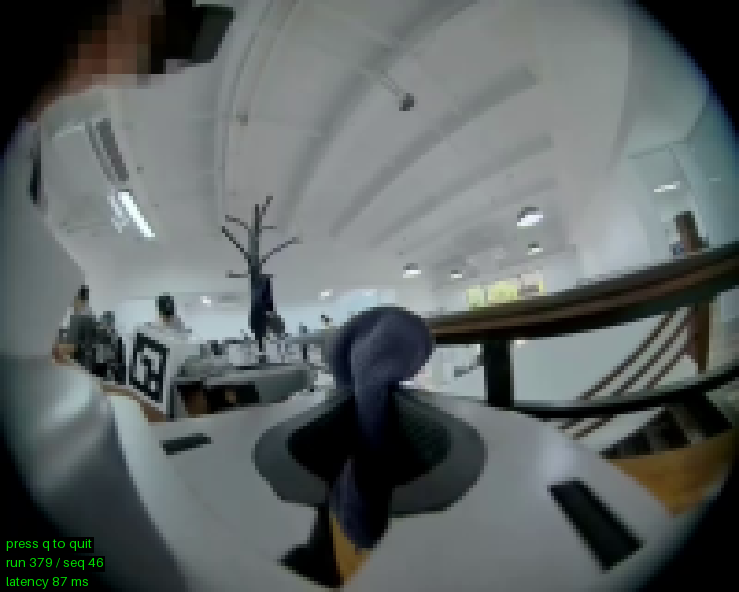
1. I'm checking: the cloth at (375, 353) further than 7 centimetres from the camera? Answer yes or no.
yes
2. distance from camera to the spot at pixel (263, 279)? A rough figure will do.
75 centimetres
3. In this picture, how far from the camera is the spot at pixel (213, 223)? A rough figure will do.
334 centimetres
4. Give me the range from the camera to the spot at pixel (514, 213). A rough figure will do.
431 centimetres
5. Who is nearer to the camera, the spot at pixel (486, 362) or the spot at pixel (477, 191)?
the spot at pixel (486, 362)
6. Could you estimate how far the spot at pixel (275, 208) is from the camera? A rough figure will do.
380 centimetres
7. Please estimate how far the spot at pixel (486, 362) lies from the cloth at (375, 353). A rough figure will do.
37 centimetres
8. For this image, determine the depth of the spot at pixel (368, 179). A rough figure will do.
373 centimetres
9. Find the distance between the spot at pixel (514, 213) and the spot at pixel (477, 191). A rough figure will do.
180 centimetres
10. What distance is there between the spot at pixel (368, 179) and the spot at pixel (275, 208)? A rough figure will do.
243 centimetres
